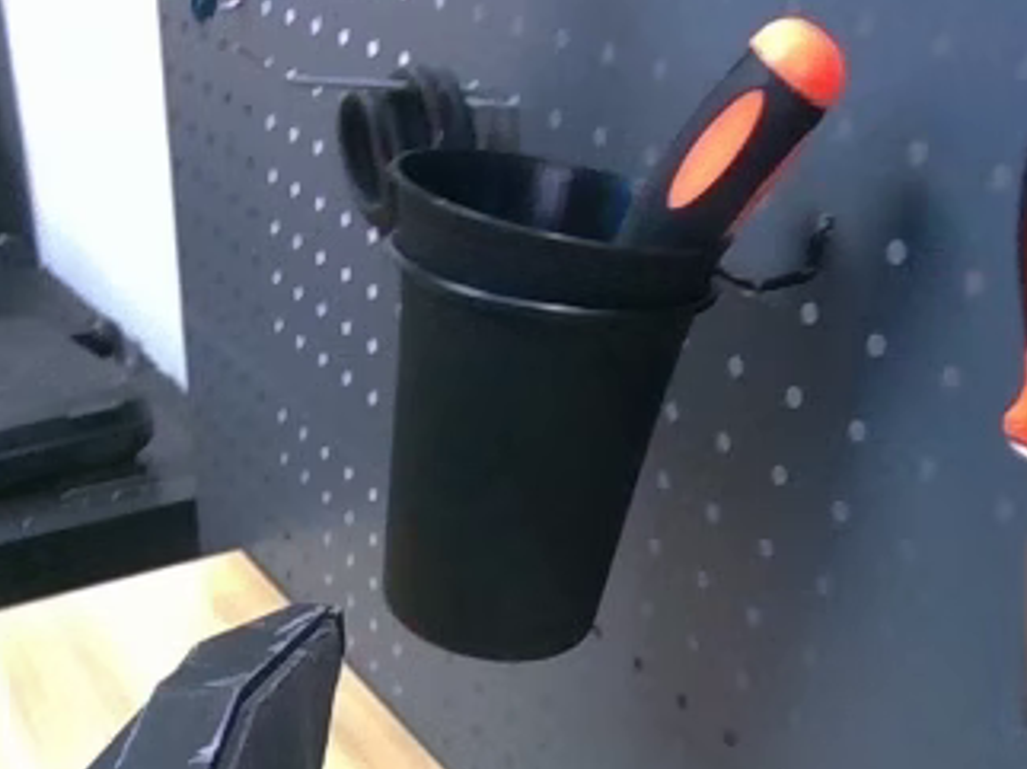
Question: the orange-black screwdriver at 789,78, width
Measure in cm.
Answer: About 2.2 centimeters

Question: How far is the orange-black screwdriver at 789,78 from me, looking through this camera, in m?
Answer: About 0.266 meters

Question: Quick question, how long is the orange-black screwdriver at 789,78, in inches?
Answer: About 2.2 inches

